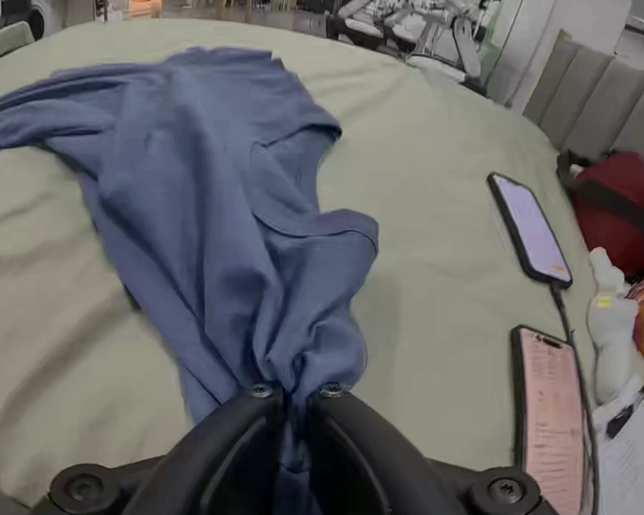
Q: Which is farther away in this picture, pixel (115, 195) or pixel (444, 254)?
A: Pixel (444, 254)
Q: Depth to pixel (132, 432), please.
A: 0.091 m
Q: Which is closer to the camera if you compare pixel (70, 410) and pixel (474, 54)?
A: Pixel (70, 410)
